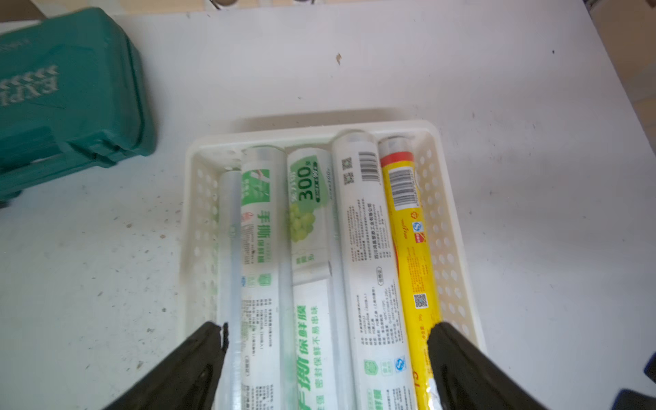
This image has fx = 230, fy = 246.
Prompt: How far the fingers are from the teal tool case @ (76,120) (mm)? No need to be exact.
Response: It's 347 mm.

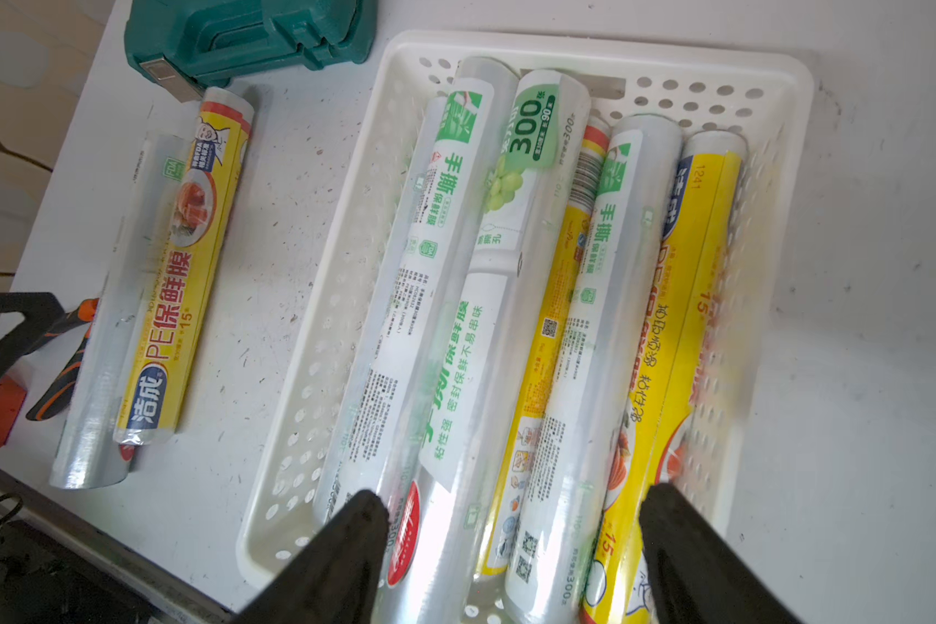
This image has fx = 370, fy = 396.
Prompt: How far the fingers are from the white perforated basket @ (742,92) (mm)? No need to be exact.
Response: It's 240 mm.

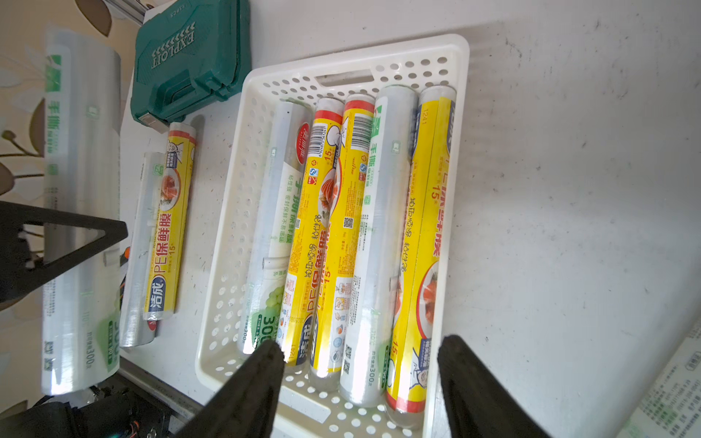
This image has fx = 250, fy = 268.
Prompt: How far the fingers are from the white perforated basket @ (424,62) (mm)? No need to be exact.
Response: It's 239 mm.

